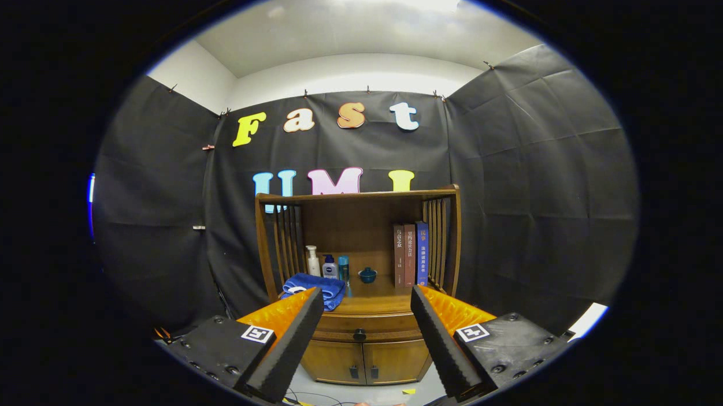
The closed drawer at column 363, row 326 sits 427 millimeters from the camera.
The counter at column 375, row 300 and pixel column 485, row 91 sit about 1423 millimeters from each other.
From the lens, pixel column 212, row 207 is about 1108 millimeters away.
